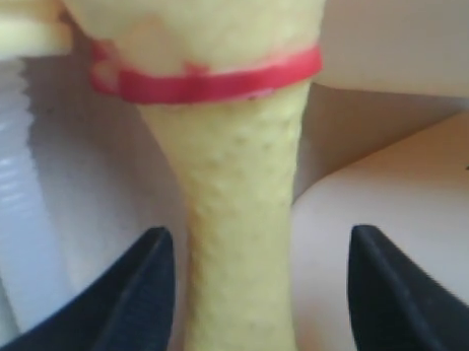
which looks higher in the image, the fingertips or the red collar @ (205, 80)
the red collar @ (205, 80)

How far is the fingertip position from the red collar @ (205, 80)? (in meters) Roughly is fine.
0.05

